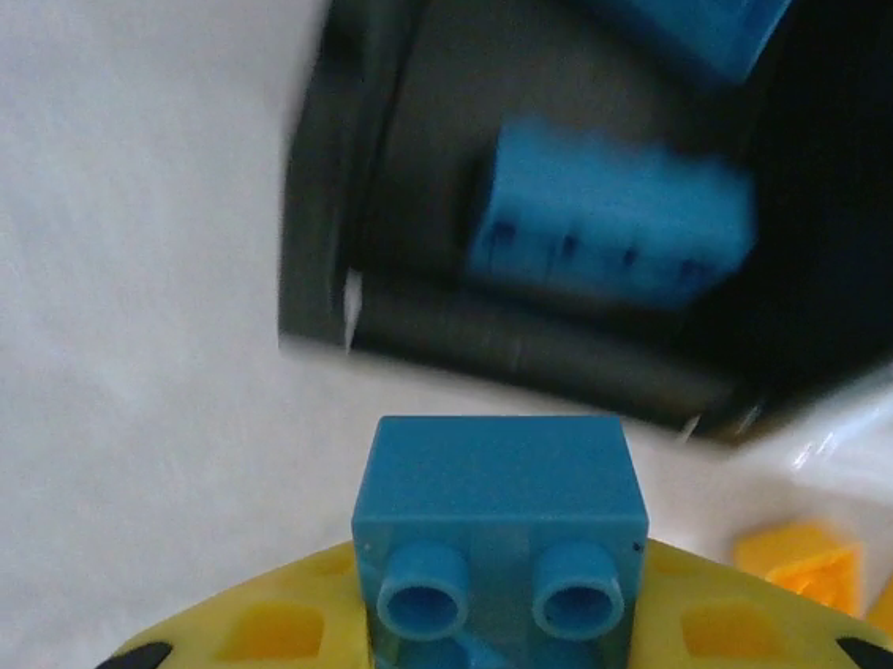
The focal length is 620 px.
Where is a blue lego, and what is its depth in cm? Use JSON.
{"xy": [500, 525], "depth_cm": 6.6}
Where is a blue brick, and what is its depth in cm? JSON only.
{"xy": [707, 11], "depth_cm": 14.9}
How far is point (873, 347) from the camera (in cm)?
12.2
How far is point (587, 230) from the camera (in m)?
0.148
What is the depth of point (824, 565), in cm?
19.2
